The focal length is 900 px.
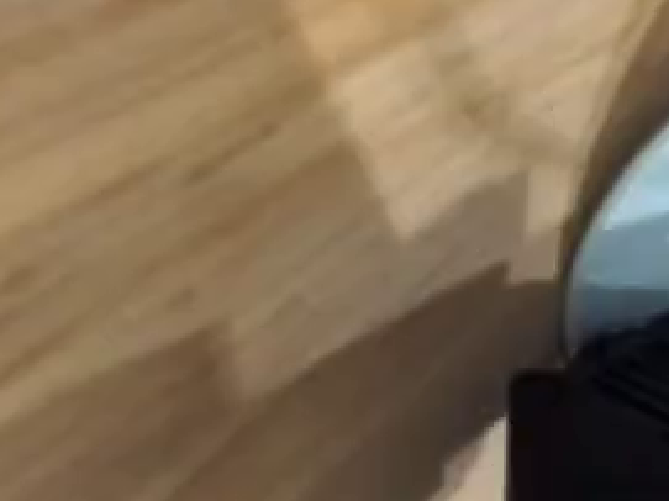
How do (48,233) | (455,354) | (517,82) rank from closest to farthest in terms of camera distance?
(48,233) → (517,82) → (455,354)

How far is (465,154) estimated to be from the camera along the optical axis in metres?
0.134

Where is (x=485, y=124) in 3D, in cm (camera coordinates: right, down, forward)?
(2.3, -1.9, 13.5)

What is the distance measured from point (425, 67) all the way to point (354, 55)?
0.046 ft

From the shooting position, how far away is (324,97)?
0.359ft

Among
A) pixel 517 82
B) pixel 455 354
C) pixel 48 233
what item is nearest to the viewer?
pixel 48 233

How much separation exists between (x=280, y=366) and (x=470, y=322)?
4.5cm

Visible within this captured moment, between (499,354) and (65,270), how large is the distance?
9.6cm

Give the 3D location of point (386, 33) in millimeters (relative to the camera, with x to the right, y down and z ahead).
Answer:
(7, -27, 112)

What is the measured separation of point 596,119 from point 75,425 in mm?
102

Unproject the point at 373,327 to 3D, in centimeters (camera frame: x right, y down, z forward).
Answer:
(0.6, 1.2, 13.6)

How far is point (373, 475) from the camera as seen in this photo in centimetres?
15.5

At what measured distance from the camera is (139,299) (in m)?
0.103

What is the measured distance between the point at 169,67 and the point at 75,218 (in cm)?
1.7

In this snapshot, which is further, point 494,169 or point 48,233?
point 494,169

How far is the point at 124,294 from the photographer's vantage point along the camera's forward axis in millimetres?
101

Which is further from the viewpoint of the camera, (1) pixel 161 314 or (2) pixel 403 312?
(2) pixel 403 312

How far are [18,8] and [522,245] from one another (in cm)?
10.0

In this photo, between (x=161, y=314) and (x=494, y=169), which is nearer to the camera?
(x=161, y=314)

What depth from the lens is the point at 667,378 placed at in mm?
162

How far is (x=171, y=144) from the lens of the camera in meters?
0.097

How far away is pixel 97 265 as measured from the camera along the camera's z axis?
9.7 cm

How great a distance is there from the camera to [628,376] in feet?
0.529
